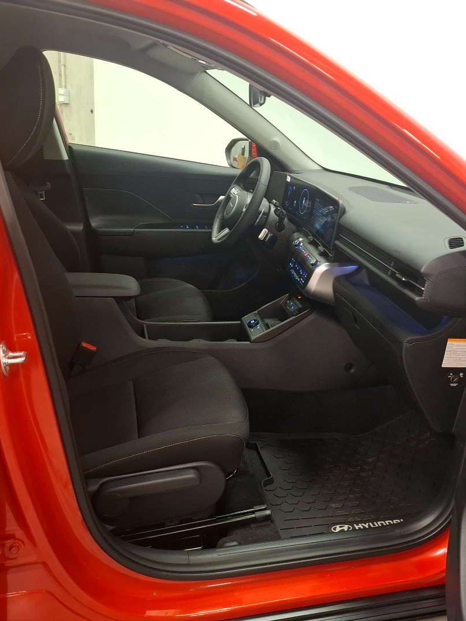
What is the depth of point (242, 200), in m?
2.005
